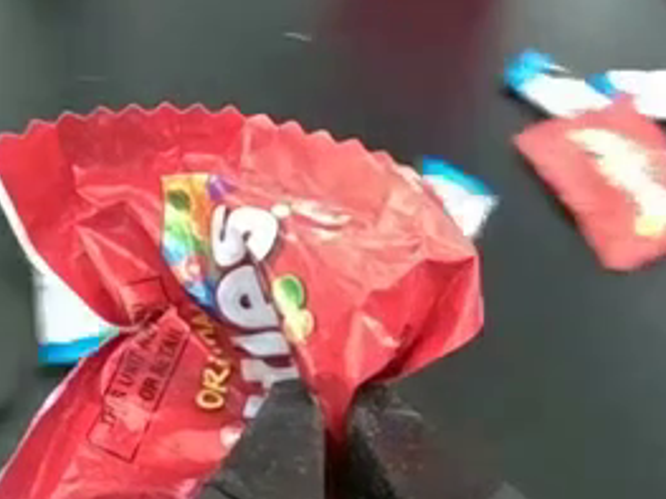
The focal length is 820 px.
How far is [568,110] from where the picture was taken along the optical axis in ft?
1.467

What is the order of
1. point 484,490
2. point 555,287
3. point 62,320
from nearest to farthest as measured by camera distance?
1. point 484,490
2. point 62,320
3. point 555,287

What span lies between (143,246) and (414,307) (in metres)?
0.041

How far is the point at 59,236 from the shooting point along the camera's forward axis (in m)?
0.118

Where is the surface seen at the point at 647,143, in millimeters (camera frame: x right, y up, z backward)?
(160, 54, -440)

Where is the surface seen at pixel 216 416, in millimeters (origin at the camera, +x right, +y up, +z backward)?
(-17, -24, -117)

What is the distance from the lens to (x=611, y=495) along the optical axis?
33.5 centimetres

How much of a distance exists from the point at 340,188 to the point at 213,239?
0.064 feet

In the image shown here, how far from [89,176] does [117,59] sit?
0.907 feet

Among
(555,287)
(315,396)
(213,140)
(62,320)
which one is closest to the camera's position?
(315,396)

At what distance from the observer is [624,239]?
410mm

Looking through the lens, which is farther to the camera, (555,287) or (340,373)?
(555,287)

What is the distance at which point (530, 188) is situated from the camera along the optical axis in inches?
16.46

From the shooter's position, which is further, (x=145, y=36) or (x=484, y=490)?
(x=145, y=36)

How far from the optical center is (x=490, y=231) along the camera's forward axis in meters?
0.393

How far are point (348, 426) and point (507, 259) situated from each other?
306 millimetres

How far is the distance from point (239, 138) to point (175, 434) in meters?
0.044

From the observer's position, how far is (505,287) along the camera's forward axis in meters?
0.378

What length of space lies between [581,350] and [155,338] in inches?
11.25

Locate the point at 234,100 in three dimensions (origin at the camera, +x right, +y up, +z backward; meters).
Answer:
(-0.047, 0.070, -0.388)

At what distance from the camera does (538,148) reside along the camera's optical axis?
42.9 cm

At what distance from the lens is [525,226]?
403 mm

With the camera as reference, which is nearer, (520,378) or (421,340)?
(421,340)
